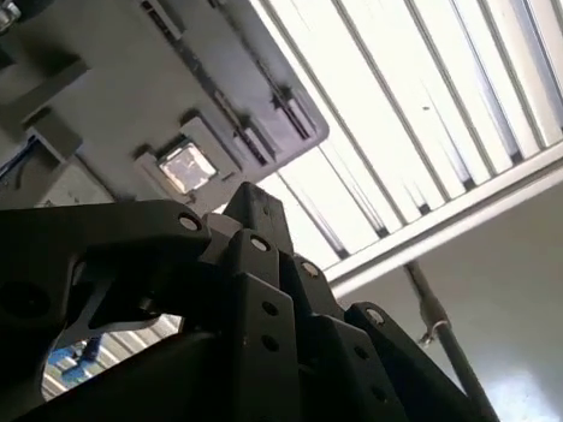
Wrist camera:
Please compare the surface at (x=481, y=232) and the surface at (x=141, y=223) and say which is nearer to the camera.
Answer:
the surface at (x=141, y=223)
Tell me the distance between the camera and the surface at (x=34, y=218). Roughly is fine.
Answer:
8 centimetres
Please determine whether the surface at (x=502, y=4) is closer to the camera than the surface at (x=385, y=378).
Answer:
no
